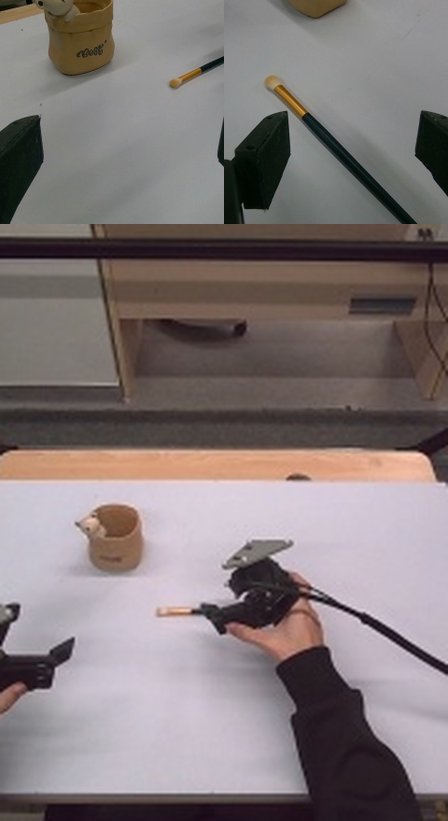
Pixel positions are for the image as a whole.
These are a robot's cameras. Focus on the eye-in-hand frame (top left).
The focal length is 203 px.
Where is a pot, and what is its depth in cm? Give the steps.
Position in the image: (80, 39)
Opposite edges: (49, 38), (112, 36)
Span in pixels = √((112 − 49)² + (38 − 36)²) = 63 px
Actual span ≈ 7.3 cm
Depth = focal length × actual span ÷ span in pixels = 203 × 7.3 ÷ 63 = 23.5 cm
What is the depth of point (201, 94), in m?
0.24
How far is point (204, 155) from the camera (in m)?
0.19
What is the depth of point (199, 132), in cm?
20.9
